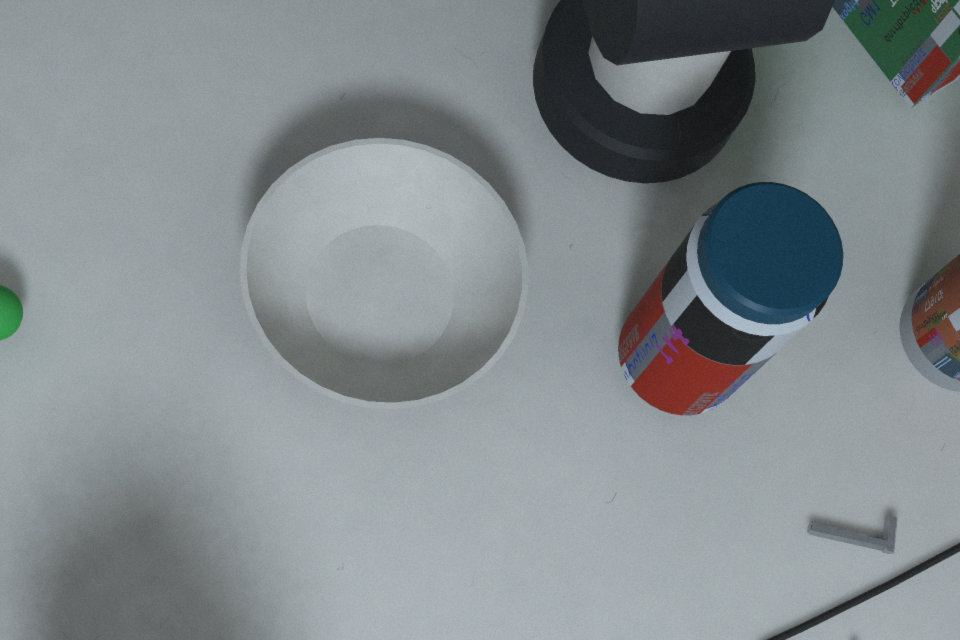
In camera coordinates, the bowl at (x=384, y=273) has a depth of 73.2cm.
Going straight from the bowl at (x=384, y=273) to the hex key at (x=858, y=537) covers 25.8cm.
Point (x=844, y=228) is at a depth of 78.0cm.
